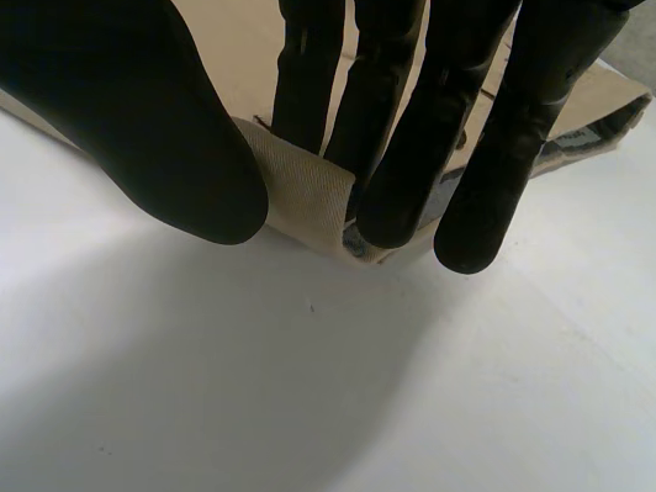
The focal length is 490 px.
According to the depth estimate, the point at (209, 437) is 11.0 centimetres from the camera.
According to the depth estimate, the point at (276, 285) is 14.6 centimetres from the camera.
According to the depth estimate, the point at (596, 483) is 14.5 centimetres from the camera.
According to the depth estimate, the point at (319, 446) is 11.8 centimetres from the camera.
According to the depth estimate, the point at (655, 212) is 31.8 centimetres from the camera.
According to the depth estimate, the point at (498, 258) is 20.5 centimetres from the camera.
